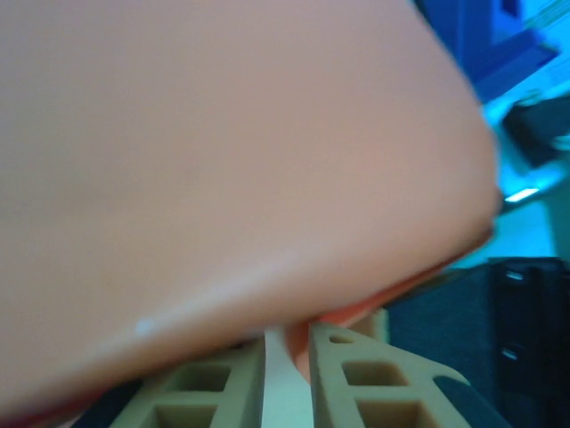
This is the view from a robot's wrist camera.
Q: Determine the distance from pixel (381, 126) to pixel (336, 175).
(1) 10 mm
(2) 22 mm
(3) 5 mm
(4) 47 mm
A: 2
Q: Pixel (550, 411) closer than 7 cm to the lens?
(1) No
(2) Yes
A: 1
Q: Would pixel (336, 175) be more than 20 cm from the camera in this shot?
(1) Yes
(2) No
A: 2
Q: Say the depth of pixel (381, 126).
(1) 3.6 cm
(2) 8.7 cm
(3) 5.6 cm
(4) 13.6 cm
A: 2
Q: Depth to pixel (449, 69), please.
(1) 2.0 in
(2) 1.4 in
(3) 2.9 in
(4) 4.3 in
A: 4
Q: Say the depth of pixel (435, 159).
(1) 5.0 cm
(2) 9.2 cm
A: 2
